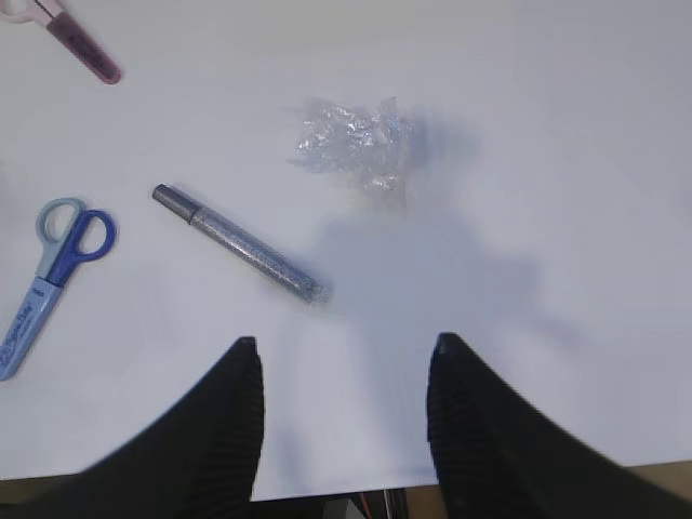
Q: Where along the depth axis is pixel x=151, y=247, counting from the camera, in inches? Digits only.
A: 13.8
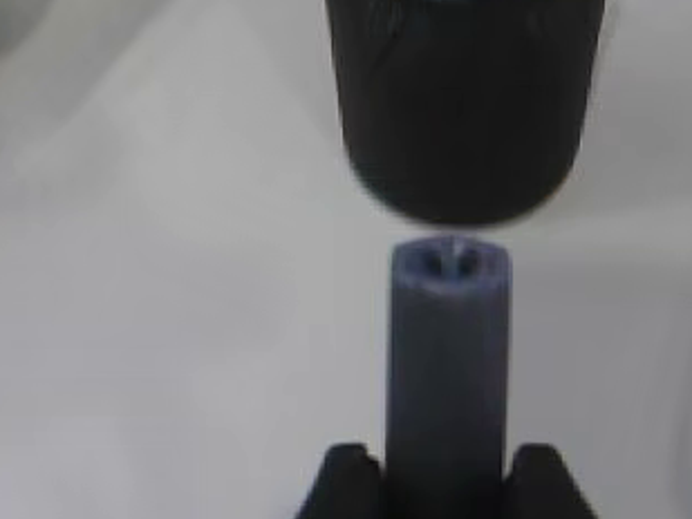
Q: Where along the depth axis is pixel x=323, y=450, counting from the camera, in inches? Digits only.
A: 12.5
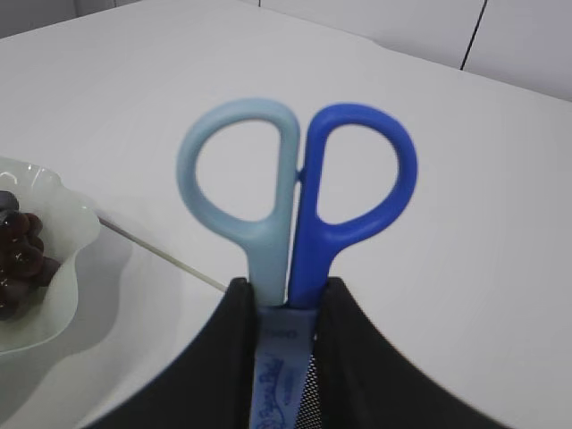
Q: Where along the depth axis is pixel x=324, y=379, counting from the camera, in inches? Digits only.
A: 3.9
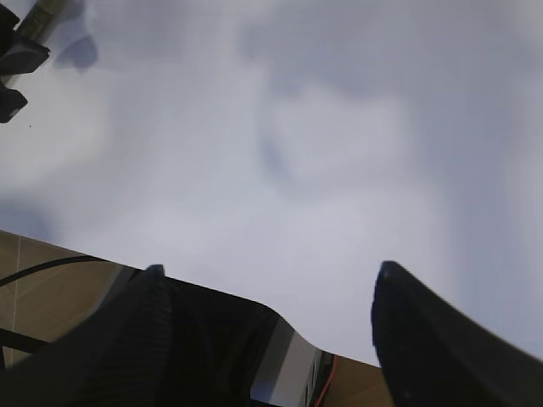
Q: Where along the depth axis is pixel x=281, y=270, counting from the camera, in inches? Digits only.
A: 12.9
